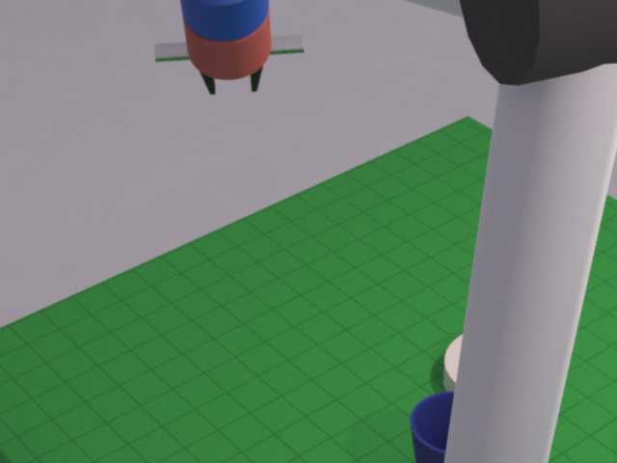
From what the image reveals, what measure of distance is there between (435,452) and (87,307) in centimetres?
45.5

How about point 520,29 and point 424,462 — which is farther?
point 424,462

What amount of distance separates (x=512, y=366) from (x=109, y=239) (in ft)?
7.852

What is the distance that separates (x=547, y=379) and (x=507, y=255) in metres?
0.090

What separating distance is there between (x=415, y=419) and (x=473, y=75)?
2515 millimetres

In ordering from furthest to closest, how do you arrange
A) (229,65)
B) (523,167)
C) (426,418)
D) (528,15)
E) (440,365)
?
(440,365) > (426,418) > (229,65) > (523,167) > (528,15)

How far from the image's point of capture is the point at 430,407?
3.995 ft

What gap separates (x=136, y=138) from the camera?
3.411 m

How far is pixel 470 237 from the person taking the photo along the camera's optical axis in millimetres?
1556

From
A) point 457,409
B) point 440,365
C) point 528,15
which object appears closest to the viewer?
point 528,15

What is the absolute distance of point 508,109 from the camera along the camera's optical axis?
652 millimetres

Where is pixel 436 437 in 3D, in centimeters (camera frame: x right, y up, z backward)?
(10.9, -17.6, -123.5)

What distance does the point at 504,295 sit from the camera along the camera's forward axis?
2.341 feet

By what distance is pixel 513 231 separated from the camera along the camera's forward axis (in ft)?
2.252

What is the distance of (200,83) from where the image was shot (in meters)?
3.621

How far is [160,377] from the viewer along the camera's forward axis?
1.376 meters

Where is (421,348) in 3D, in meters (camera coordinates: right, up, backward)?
(0.110, -0.114, -1.406)

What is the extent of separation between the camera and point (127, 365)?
1392 mm

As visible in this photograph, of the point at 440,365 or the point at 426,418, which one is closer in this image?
the point at 426,418

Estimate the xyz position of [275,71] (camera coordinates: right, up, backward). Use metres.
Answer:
(-0.084, 0.404, -3.665)

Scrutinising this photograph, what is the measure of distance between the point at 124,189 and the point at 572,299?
101.39 inches
